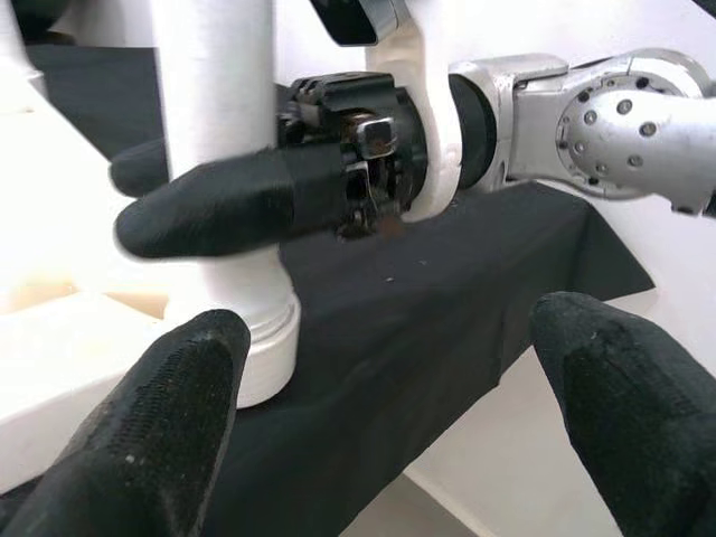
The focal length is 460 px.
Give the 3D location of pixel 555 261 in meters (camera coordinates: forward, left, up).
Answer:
(0.395, -0.172, 0.006)

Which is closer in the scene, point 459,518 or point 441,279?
point 441,279

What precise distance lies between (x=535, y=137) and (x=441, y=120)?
53mm

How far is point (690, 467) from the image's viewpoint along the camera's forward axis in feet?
0.194

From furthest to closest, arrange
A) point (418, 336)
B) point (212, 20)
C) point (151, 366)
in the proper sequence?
point (418, 336)
point (212, 20)
point (151, 366)

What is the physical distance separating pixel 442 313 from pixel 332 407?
107 mm

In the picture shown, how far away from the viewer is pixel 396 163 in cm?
15.6

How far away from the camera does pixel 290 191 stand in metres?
0.137

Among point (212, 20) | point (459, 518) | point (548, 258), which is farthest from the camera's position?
point (459, 518)

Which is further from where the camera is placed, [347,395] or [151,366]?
[347,395]

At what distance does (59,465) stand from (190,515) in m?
0.020

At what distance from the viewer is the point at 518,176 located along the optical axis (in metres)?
0.198

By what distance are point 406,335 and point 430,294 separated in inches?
1.68

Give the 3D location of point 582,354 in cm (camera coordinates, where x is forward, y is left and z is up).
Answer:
(7.9, -3.9, -1.5)

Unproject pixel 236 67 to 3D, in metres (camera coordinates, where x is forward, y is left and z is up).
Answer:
(0.135, 0.036, 0.060)

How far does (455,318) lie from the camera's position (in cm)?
30.4

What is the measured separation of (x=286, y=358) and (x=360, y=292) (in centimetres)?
8.9

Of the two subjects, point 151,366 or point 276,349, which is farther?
point 276,349

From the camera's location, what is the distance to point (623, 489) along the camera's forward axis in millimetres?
71

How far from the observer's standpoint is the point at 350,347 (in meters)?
0.251

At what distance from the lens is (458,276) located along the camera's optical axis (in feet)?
1.070

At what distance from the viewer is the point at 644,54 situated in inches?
6.51

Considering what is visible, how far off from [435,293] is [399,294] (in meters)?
0.028
